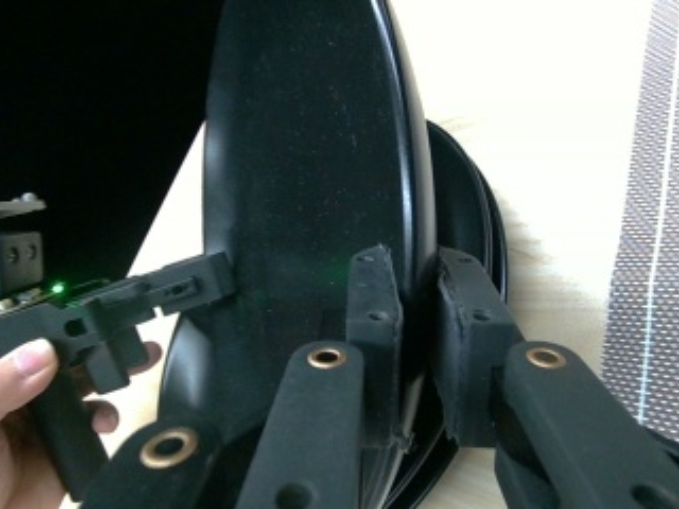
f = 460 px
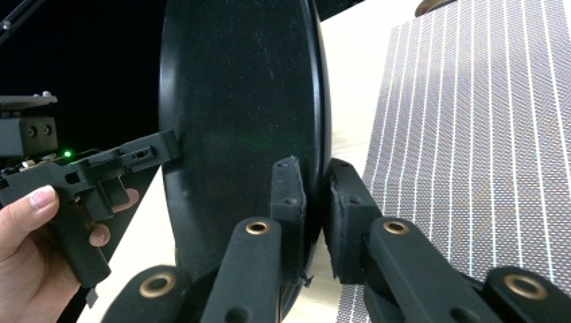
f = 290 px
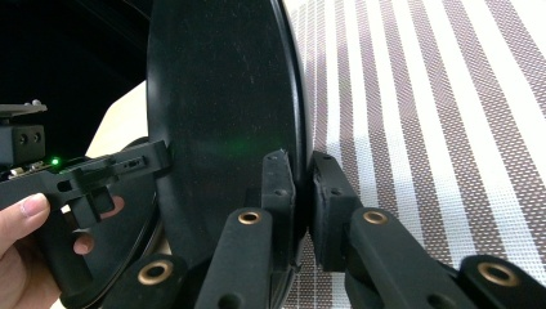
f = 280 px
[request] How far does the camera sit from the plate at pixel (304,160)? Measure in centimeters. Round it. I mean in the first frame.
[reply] I'd say 19 cm.
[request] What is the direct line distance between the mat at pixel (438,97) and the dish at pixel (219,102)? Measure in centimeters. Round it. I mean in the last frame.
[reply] Looks like 15 cm.
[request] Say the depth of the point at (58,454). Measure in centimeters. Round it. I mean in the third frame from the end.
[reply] I'd say 25 cm.
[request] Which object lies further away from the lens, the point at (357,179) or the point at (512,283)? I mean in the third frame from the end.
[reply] The point at (512,283), by depth.
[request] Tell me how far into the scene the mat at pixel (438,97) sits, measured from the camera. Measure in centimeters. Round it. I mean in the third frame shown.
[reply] Looks like 19 cm.
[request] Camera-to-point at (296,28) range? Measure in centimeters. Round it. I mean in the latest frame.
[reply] Around 34 cm.
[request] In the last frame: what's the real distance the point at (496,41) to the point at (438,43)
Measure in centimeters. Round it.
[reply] Around 4 cm.
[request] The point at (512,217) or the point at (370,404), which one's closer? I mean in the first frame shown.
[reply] The point at (370,404) sits closer.
